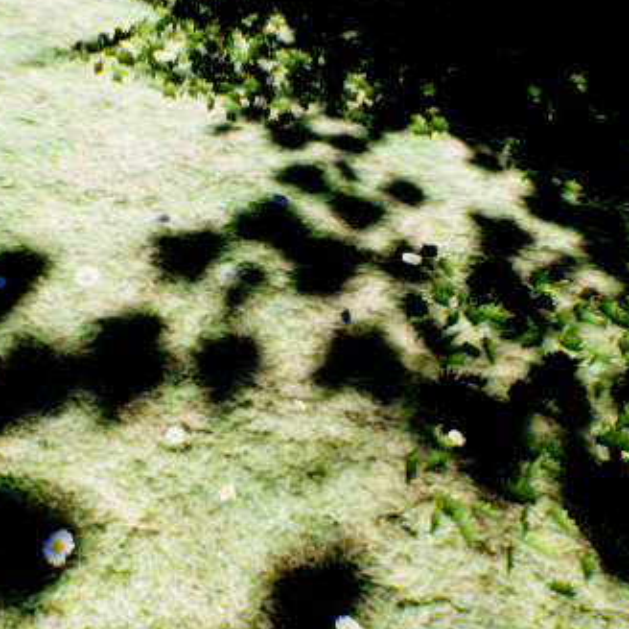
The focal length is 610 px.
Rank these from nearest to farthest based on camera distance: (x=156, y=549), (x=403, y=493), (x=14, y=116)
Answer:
1. (x=156, y=549)
2. (x=403, y=493)
3. (x=14, y=116)

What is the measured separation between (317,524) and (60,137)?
229cm

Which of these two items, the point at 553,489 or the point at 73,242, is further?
the point at 73,242

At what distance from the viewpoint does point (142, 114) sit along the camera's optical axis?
335cm

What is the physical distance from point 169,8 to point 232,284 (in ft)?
11.1

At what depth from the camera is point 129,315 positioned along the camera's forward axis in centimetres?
220

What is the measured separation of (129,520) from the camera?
1.67 meters

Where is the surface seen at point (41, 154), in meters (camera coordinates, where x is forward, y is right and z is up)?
(2.77, -1.34, 0.78)

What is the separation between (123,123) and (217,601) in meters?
2.53

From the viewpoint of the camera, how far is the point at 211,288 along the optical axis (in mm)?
2394

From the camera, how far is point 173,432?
1845 millimetres

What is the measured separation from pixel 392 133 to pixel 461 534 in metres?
2.74

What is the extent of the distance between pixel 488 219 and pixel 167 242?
1.75 metres

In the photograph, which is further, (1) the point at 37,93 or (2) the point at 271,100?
(2) the point at 271,100

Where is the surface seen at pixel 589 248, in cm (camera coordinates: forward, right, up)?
(341, 139, 36)

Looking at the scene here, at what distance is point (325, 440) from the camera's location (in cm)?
203

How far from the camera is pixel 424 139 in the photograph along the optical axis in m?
4.01

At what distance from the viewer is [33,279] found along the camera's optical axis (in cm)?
220

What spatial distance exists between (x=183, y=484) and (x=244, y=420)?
30 cm

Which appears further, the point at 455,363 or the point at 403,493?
the point at 455,363

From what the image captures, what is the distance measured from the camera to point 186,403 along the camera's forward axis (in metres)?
2.00

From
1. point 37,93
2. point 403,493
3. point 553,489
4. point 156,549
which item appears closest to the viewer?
point 156,549

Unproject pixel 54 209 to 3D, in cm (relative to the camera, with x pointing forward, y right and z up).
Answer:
(249, -113, 45)
